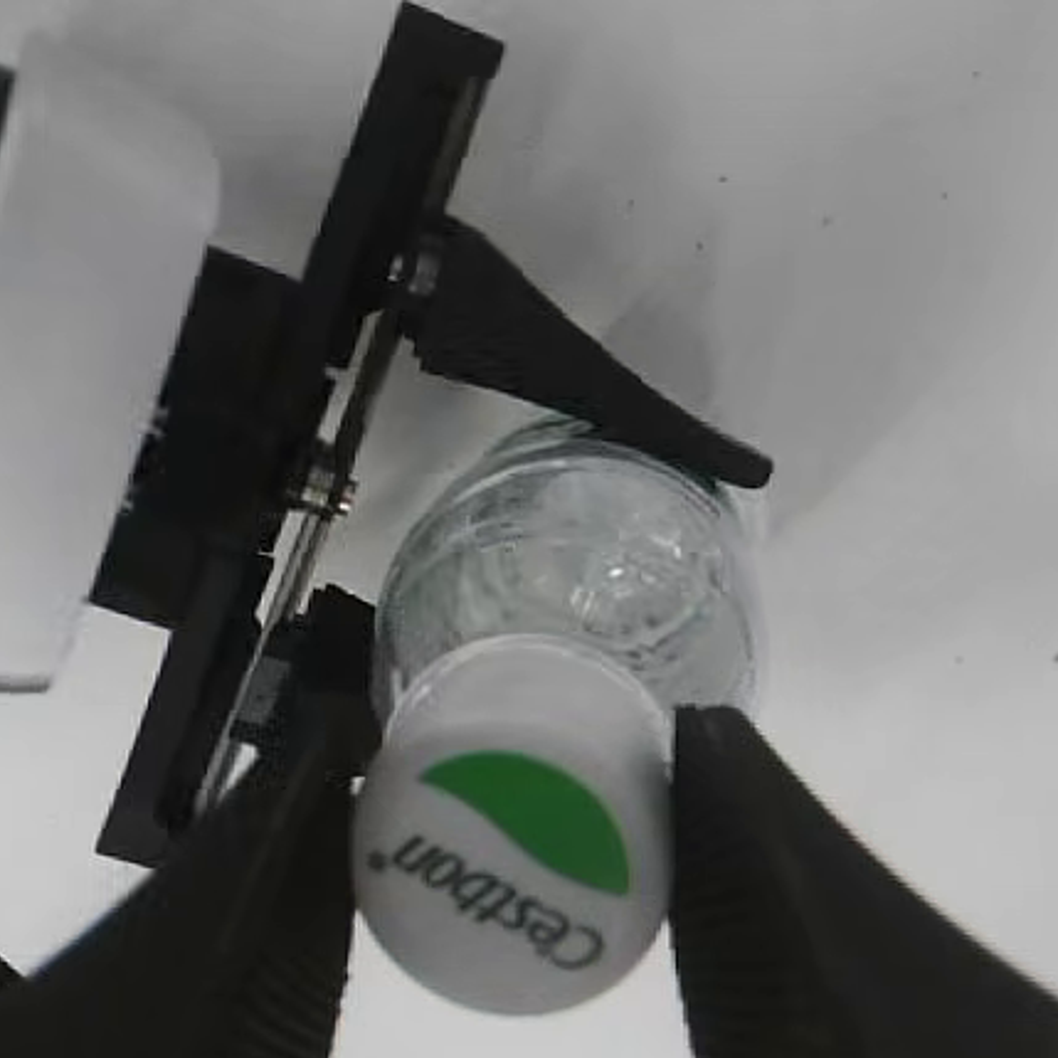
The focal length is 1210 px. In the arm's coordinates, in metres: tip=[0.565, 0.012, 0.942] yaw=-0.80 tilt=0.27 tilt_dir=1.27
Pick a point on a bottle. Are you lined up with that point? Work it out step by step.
Bottle: at (568, 598)
Spot straight below the gripper: (517, 800)
Gap right in the image ~ 0.002 m
Gap up in the image ~ 0.009 m
Image right, in the arm's axes = (cos(yaw), sin(yaw)) = (cos(-0.80), sin(-0.80)) = (0.697, -0.717)
Image up, in the arm's axes = (-sin(yaw), cos(yaw)) = (0.717, 0.697)
Move = gap right * image right + gap up * image up = 0.002 * (0.697, -0.717) + 0.009 * (0.717, 0.697) = (0.008, 0.005) m
New position = tip + move = (0.565, 0.012) + (0.008, 0.005) = (0.573, 0.017) m
Distance to move = sqrt(0.008**2 + 0.005**2) = 0.009 m
Lined up (within 0.02 m)? 0.009 < 0.02, so yes
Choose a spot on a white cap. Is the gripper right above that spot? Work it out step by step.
White cap: at (514, 802)
Spot straight below the gripper: (517, 800)
Gap right in the image ~ 0.001 m
Gap up in the image ~ 0.004 m
Image right, in the arm's axes = (cos(yaw), sin(yaw)) = (cos(-0.80), sin(-0.80)) = (0.697, -0.717)
Image up, in the arm's axes = (-sin(yaw), cos(yaw)) = (0.717, 0.697)
Move = gap right * image right + gap up * image up = 0.001 * (0.697, -0.717) + 0.004 * (0.717, 0.697) = (0.004, 0.002) m
New position = tip + move = (0.565, 0.012) + (0.004, 0.002) = (0.569, 0.014) m
Distance to move = sqrt(0.004**2 + 0.002**2) = 0.004 m
Lined up (within 0.02 m)? 0.004 < 0.02, so yes
